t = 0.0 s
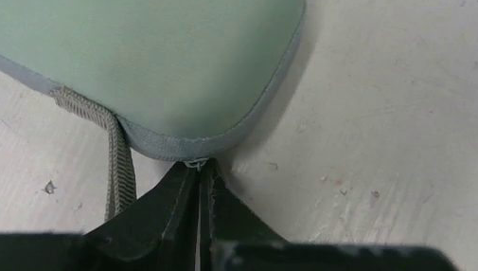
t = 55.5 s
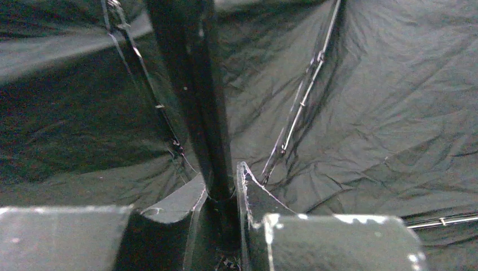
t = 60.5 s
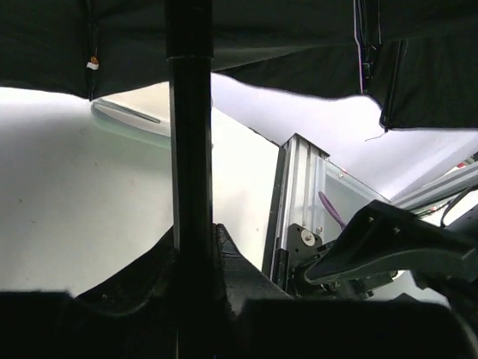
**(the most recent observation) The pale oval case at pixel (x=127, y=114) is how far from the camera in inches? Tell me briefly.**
About 20.0 inches from the camera.

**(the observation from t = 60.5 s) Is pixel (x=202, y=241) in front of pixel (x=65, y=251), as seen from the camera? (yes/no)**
yes

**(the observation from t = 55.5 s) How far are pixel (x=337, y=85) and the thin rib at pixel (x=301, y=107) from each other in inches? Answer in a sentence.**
My estimate is 2.4 inches.

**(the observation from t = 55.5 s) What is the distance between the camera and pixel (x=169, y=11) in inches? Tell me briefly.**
About 1.5 inches.

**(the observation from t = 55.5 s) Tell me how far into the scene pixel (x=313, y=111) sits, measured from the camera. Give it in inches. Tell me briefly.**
Looks like 14.2 inches.

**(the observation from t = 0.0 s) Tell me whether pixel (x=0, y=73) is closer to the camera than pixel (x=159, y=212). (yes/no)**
no

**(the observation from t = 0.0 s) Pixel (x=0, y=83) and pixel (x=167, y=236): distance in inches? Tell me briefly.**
~5.0 inches

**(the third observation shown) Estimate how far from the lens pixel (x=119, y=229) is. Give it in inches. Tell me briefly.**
Around 18.2 inches.

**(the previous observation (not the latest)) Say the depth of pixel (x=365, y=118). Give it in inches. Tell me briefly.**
Somewhere near 13.6 inches.

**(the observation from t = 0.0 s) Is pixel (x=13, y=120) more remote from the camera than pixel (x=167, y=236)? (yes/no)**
yes

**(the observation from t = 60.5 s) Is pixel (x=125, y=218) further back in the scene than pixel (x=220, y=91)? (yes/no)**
no

